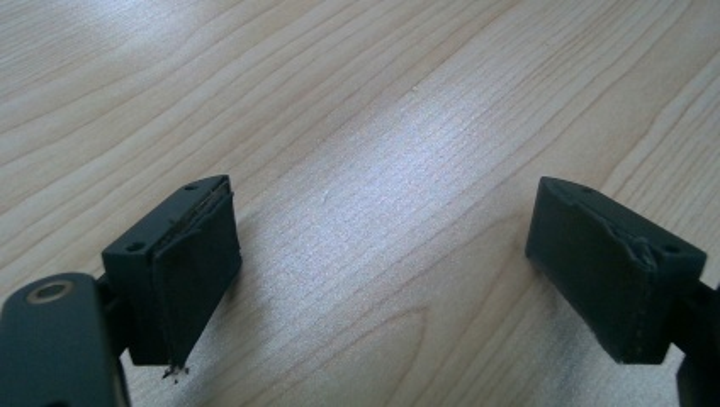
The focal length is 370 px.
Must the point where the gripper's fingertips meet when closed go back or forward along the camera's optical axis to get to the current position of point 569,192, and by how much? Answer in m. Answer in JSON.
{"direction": "back", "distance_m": 0.031}

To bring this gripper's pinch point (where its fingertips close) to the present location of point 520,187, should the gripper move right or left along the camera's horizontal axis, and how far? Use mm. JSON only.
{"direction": "right", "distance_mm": 39}

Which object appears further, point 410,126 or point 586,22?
point 586,22

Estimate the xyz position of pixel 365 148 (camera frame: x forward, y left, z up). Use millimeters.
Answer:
(116, -2, 17)

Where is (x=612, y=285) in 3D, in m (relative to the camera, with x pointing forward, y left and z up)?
(0.068, -0.047, -0.015)

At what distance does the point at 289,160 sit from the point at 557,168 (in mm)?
84

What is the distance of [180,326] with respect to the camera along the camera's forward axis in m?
0.067

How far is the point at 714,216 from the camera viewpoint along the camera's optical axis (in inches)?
4.30

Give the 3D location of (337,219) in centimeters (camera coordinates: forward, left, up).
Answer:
(10.6, 0.7, -0.5)

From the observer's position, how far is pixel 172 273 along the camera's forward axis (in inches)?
2.53

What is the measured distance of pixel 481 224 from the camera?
0.106 m

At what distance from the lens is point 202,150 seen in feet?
0.376

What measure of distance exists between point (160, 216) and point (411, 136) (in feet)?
0.253

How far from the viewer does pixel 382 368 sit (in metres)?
0.090

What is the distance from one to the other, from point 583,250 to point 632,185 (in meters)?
0.056

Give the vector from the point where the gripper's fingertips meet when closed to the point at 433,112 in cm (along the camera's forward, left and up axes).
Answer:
(1.1, -1.5, 3.2)

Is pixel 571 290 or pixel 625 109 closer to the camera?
pixel 571 290

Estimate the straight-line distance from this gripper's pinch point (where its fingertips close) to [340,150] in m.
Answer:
0.025

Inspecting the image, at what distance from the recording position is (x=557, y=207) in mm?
81

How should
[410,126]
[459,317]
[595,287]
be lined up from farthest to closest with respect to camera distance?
[410,126]
[459,317]
[595,287]

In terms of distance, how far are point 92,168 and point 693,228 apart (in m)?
0.180

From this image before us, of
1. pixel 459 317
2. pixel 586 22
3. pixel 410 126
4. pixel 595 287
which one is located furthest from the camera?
pixel 586 22

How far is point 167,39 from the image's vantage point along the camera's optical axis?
134mm

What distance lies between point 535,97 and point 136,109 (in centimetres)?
13.4

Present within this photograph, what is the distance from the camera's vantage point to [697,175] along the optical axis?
0.115 metres

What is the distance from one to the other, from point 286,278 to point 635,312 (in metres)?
0.076

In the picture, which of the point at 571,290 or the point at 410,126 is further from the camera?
the point at 410,126
